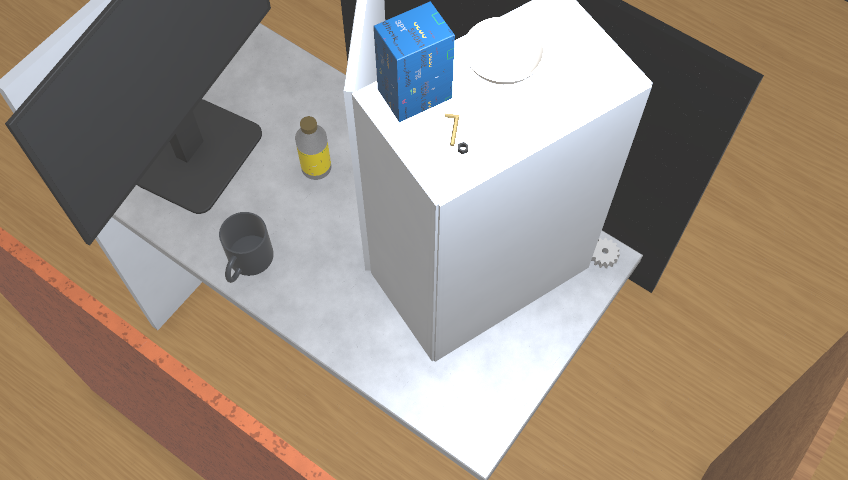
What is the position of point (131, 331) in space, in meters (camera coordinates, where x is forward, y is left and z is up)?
(1.231, 0.372, -0.116)

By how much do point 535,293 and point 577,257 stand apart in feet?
0.32

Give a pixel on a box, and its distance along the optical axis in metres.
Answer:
(414, 61), 1.140 metres

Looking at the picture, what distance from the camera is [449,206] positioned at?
3.914ft

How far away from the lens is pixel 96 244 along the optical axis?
2572 millimetres

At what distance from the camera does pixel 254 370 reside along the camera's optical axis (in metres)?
2.41

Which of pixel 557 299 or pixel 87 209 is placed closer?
pixel 87 209

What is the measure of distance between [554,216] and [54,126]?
2.419 feet

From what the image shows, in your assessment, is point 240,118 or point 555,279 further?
point 240,118

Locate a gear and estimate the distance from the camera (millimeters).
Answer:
(609,255), 1734 millimeters

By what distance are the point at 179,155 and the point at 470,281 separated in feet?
2.25

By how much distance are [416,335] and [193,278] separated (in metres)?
0.99

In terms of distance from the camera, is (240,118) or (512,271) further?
(240,118)

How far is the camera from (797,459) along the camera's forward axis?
4.246 ft

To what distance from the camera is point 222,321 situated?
2.47m

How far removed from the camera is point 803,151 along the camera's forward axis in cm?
270.9

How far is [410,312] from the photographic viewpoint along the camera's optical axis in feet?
5.29

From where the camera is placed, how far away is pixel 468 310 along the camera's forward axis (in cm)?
154.6

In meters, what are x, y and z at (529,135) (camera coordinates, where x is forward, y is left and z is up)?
(1.225, -0.133, 0.132)
